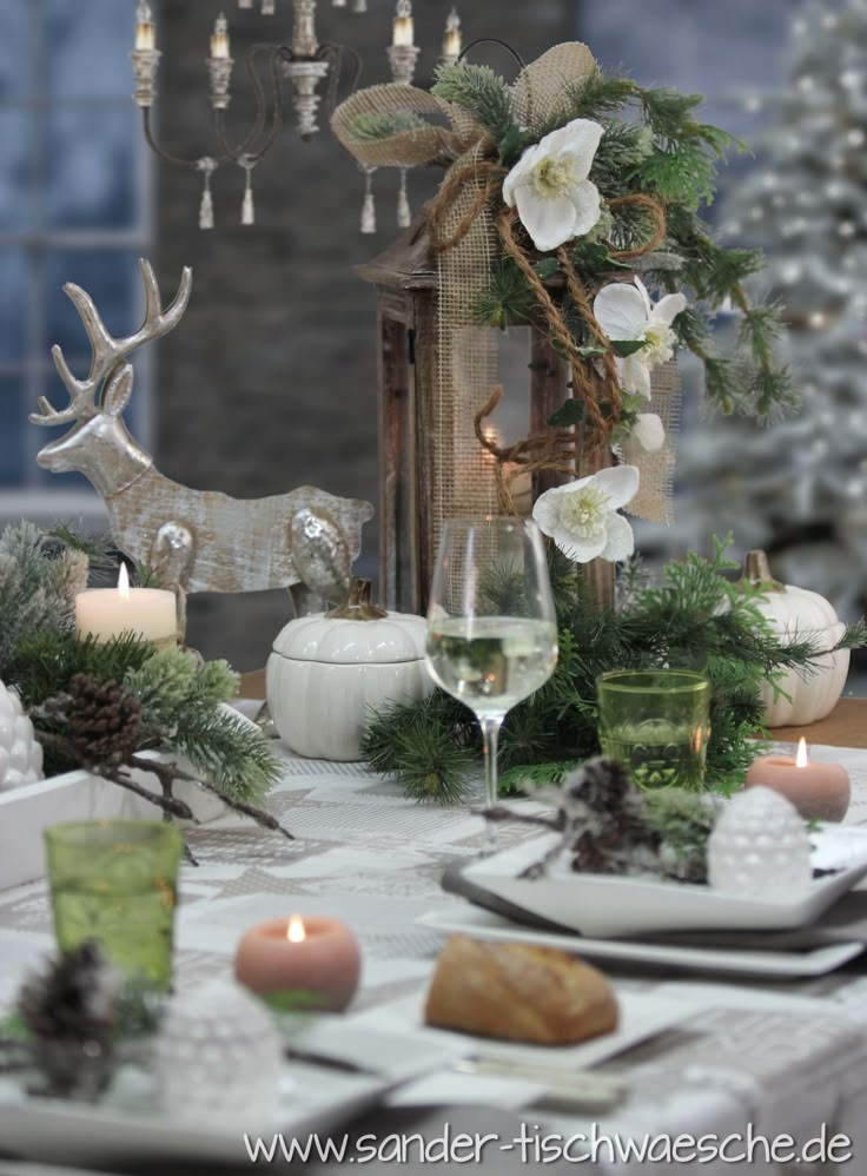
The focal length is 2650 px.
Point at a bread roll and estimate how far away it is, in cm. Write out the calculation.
Location: (518, 992)
Endpoints: (431, 980), (615, 1009)
Apparent size = √((615 − 431)² + (1009 − 980)²) = 186 px
Actual size ≈ 10.7 cm
Depth = focal length × actual size ÷ apparent size = 2650 × 10.7 ÷ 186 = 152.4 cm
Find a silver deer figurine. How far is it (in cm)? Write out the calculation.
Location: (181, 510)
Endpoints: (52, 352), (337, 600)
Apparent size = √((337 − 52)² + (600 − 352)²) = 378 px
Actual size ≈ 36.4 cm
Depth = focal length × actual size ÷ apparent size = 2650 × 36.4 ÷ 378 = 255.2 cm
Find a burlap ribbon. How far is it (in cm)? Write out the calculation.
Location: (474, 262)
Endpoints: (445, 103), (498, 502)
Apparent size = √((498 − 445)² + (502 − 103)²) = 403 px
Actual size ≈ 34.7 cm
Depth = focal length × actual size ÷ apparent size = 2650 × 34.7 ÷ 403 = 228.2 cm
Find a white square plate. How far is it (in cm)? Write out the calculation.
Location: (551, 1056)
Endpoints: (365, 1023), (681, 1018)
Apparent size = √((681 − 365)² + (1023 − 1018)²) = 316 px
Actual size ≈ 18.3 cm
Depth = focal length × actual size ÷ apparent size = 2650 × 18.3 ÷ 316 = 153.5 cm
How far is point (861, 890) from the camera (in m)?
1.727
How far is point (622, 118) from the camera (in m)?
2.336
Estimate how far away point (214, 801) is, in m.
2.058
